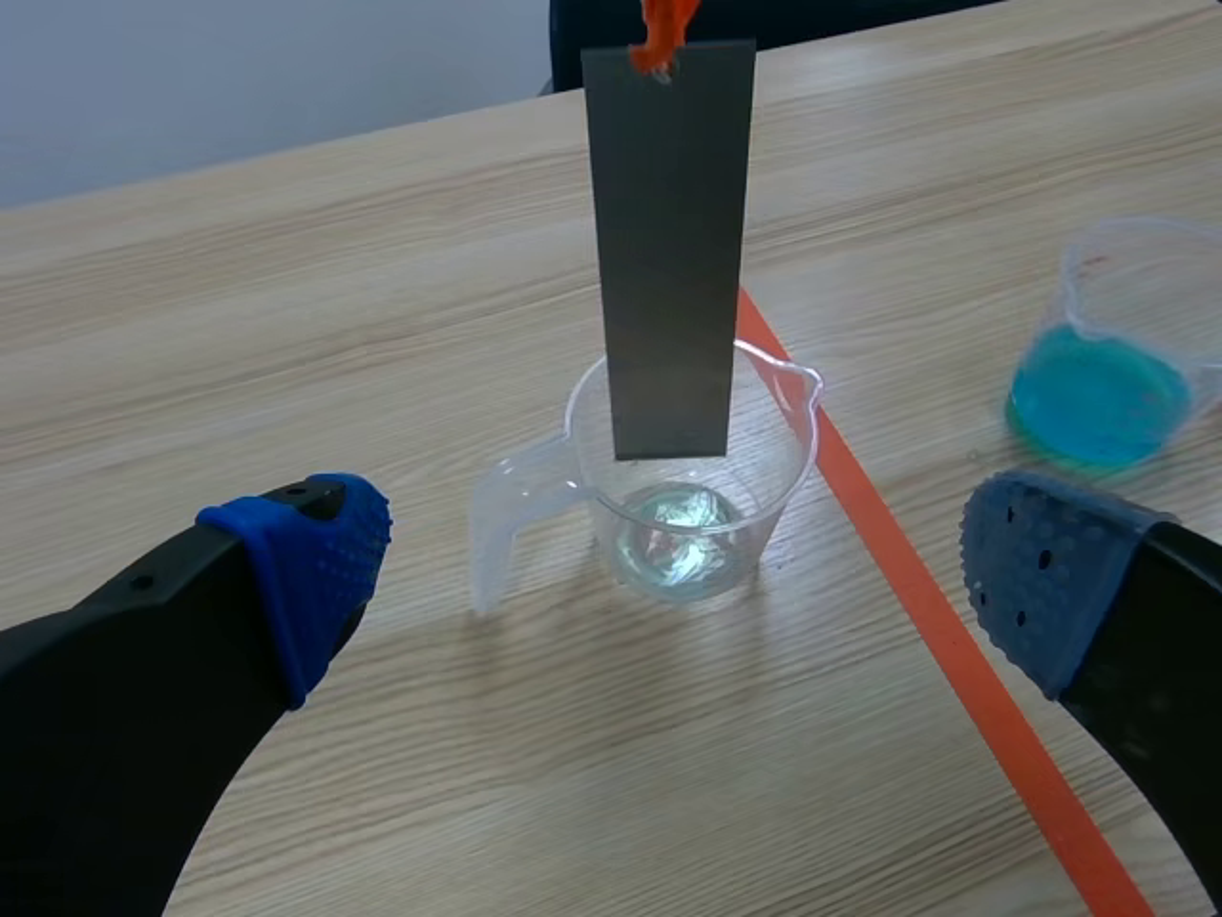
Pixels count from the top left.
The distance between the lens and the thin grey metal strip seen at <669, 142> is 189 millimetres.
From the image, the width of the thin grey metal strip seen at <669, 142> is estimated at 40 millimetres.
